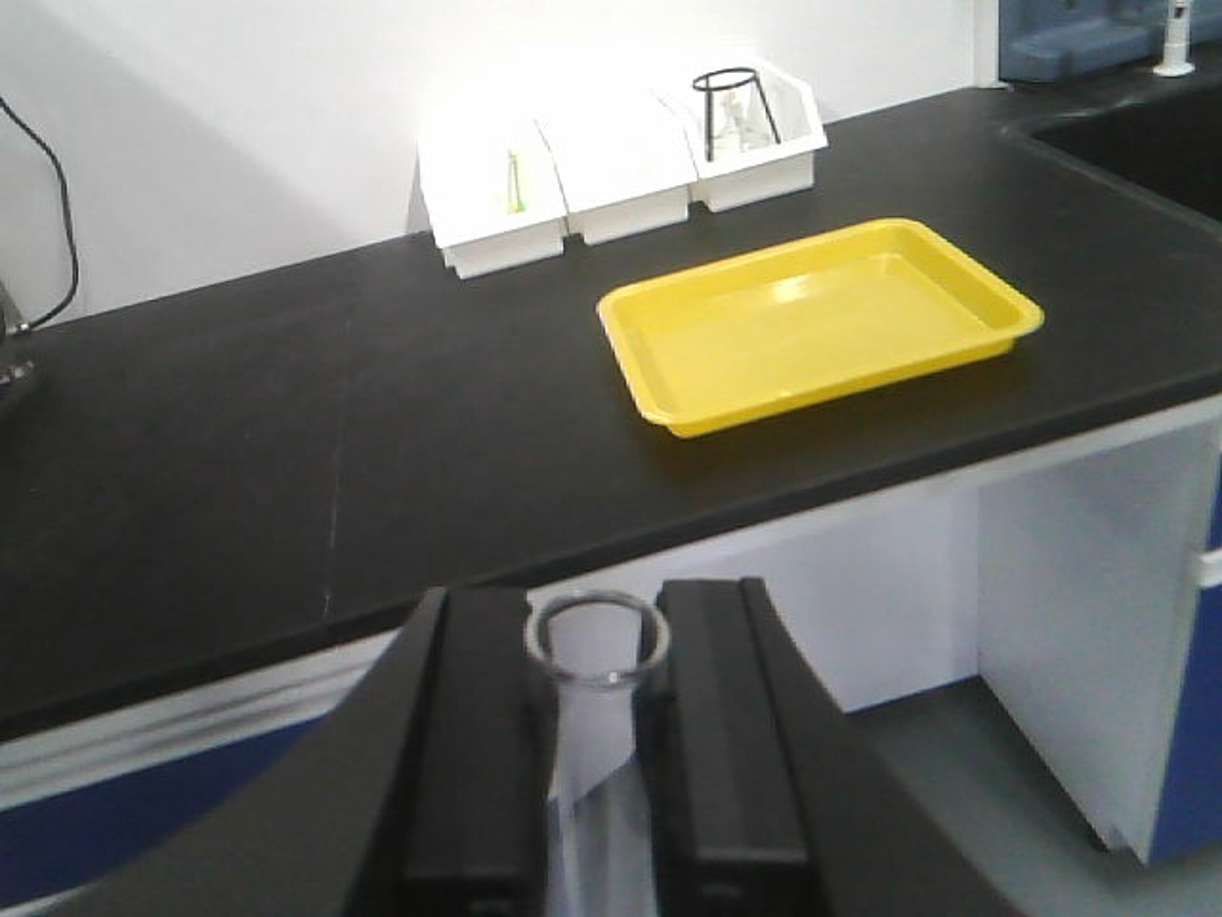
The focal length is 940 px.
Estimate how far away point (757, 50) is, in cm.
126.5
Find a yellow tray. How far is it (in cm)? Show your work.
Position in the image: (825, 316)
Edge pixels: (624, 370), (989, 272)
Apparent size = √((989 − 624)² + (370 − 272)²) = 378 px
True size ≈ 32.7 cm
Distance from the camera = focal length × true size ÷ apparent size = 940 × 32.7 ÷ 378 = 81.3 cm
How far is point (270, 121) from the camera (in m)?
1.192
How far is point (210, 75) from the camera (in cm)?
115.3
